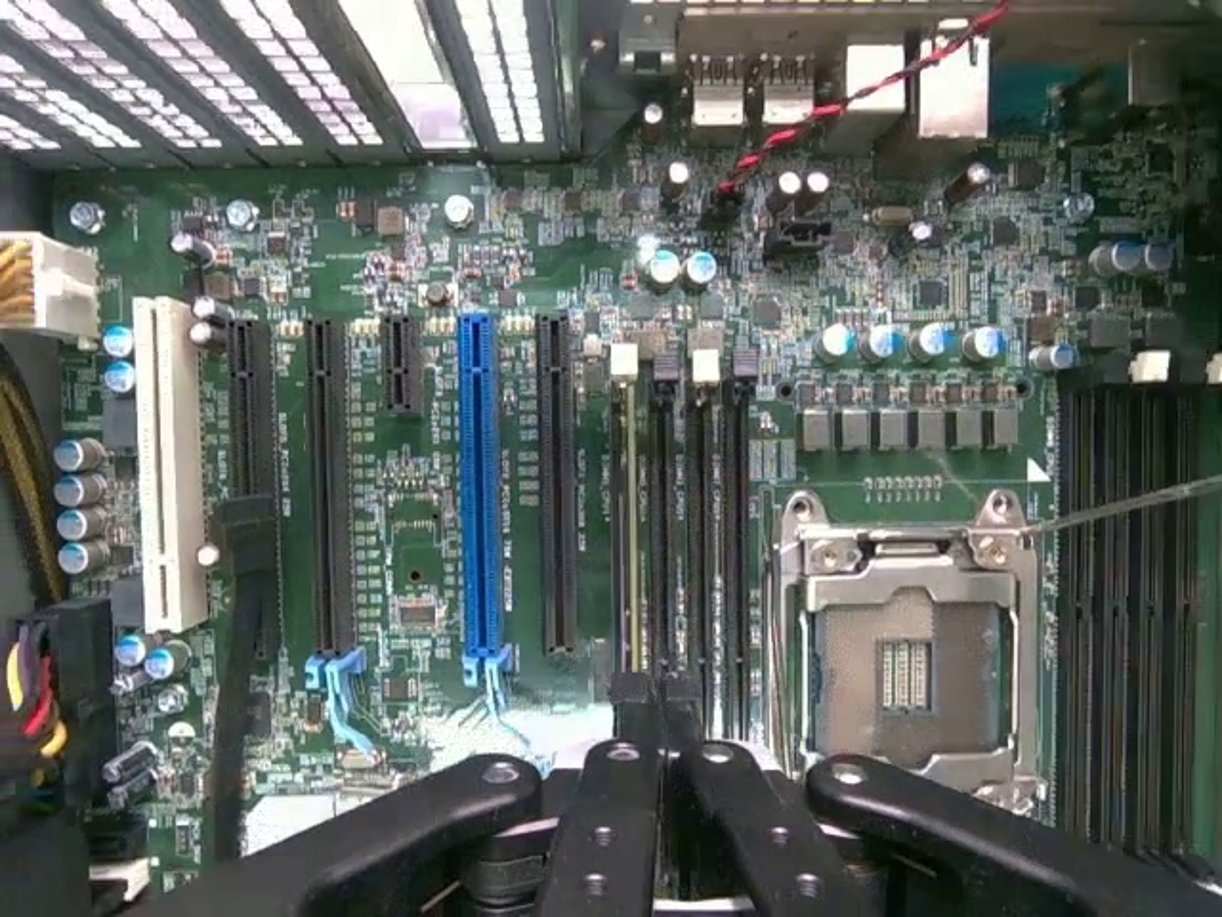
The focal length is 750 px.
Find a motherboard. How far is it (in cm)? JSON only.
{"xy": [575, 425], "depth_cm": 20.6}
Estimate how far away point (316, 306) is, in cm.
20.4
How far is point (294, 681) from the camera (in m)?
0.208
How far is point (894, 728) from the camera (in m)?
0.208
